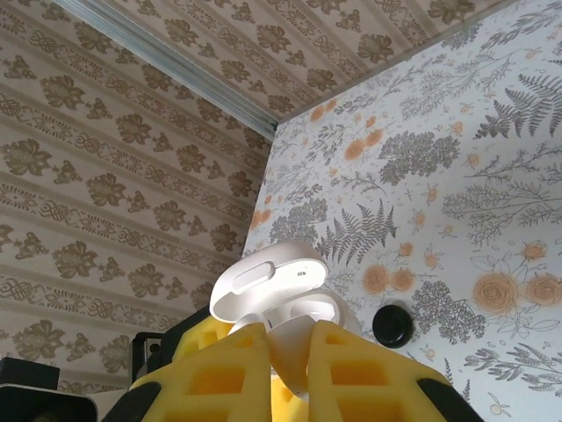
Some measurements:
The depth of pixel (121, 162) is 27.1 inches.
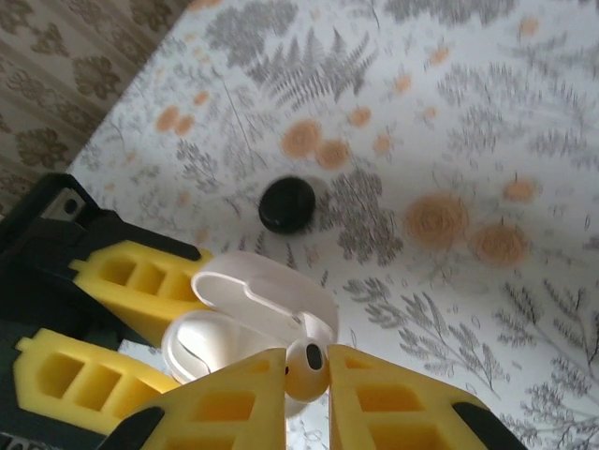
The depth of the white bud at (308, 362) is 3.4 inches.
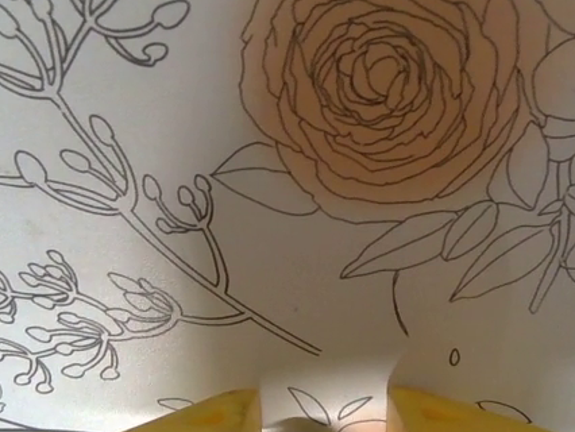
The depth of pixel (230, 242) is 3.2 inches.
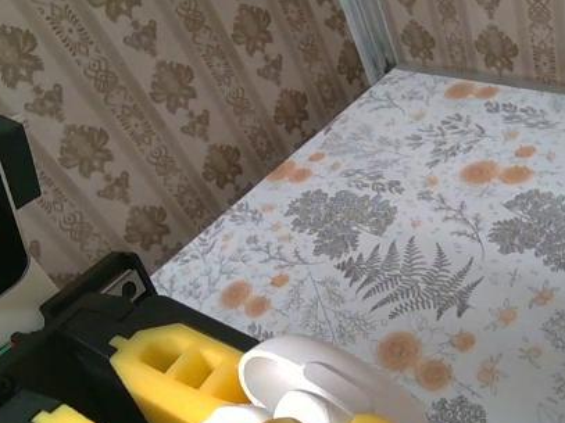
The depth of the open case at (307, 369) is 4.2 inches.
